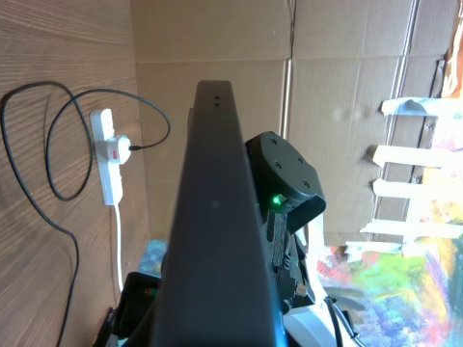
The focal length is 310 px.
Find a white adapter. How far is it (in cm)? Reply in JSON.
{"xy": [111, 145], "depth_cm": 62.1}
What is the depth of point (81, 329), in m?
0.57
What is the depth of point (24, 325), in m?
0.41
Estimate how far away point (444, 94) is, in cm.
86.0
